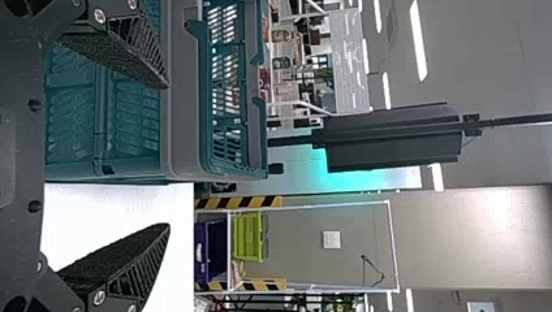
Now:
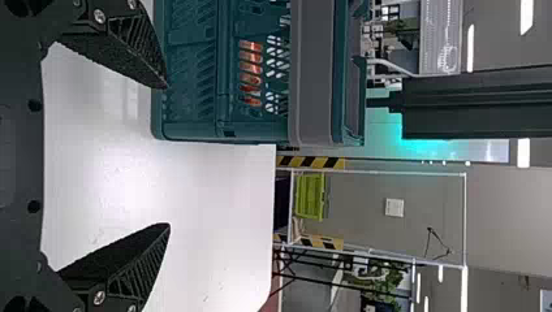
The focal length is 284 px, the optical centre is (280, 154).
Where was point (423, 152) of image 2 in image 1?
[352, 184]
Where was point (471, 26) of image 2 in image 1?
[385, 73]
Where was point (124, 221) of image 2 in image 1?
out of view
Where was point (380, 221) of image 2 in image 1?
[320, 255]
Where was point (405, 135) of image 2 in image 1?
[330, 169]
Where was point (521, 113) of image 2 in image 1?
[420, 144]
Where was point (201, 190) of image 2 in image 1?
[93, 234]
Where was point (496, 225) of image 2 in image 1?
[420, 246]
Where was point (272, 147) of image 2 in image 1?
[188, 186]
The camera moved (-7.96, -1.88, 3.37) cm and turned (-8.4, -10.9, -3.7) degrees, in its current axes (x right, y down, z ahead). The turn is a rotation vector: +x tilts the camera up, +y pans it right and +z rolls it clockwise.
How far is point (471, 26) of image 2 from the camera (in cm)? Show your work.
Match in image 1: (385, 73)
Lens distortion: small
Corrected for the turn = (385, 73) rotated by (8.4, 10.9, 3.7) degrees = (468, 25)
Disparity in x = 468 - 471 = -3 px, too small to triangulate
Depth by eye ≈ 514.3 cm
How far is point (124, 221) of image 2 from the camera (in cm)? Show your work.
Match in image 1: out of view, so can't triangulate
Depth by eye ≈ 33.3 cm
